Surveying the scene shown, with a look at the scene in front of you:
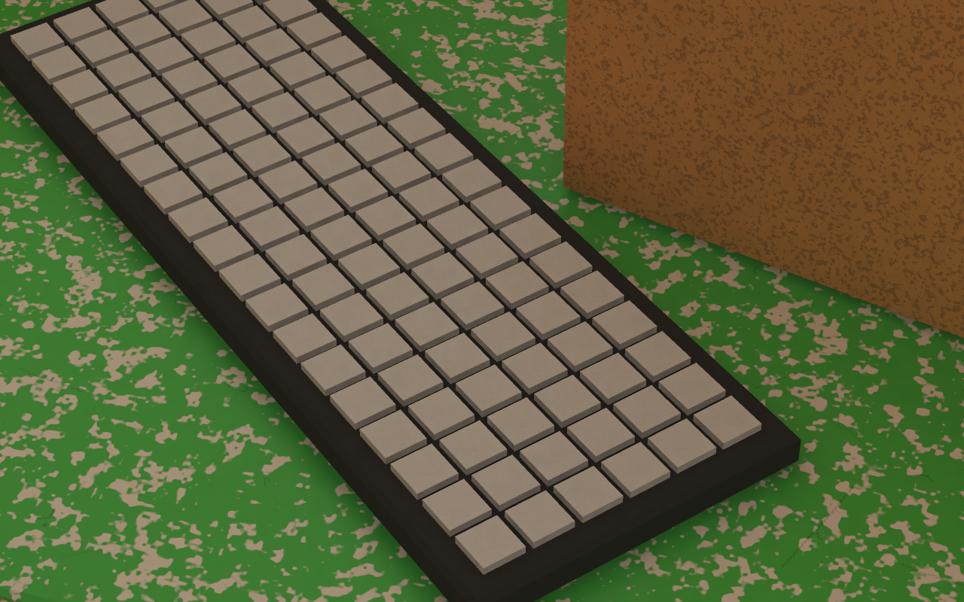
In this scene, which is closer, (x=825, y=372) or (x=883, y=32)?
(x=883, y=32)

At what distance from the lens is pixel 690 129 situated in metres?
0.814

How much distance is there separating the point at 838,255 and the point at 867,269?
1.1 cm

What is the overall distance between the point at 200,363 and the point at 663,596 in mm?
189

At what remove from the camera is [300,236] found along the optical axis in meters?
0.825

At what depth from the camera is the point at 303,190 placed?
0.845 m

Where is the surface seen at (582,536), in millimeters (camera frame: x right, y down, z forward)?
(32, 75, 722)

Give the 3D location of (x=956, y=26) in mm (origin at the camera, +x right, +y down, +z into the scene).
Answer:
(151, -87, 726)

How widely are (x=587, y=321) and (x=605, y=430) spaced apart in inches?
2.19

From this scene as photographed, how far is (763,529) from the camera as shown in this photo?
742mm

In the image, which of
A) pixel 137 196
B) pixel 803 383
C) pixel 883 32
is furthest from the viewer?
pixel 137 196

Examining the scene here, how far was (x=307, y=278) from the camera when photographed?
808 mm

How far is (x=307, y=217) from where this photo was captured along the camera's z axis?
832mm

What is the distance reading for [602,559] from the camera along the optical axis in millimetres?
727

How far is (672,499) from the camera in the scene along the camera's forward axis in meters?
0.734

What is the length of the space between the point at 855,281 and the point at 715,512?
0.117 meters

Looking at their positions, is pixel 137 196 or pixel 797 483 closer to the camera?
pixel 797 483
